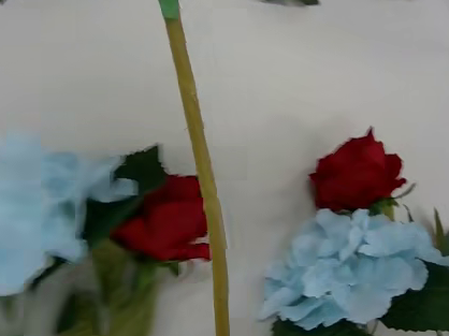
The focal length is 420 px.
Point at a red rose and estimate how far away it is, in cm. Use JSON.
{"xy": [358, 172], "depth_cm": 36.6}
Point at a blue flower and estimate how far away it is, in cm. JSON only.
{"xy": [359, 267], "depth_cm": 33.4}
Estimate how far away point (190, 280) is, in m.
0.332
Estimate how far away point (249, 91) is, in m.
0.408
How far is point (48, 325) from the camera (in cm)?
27.8
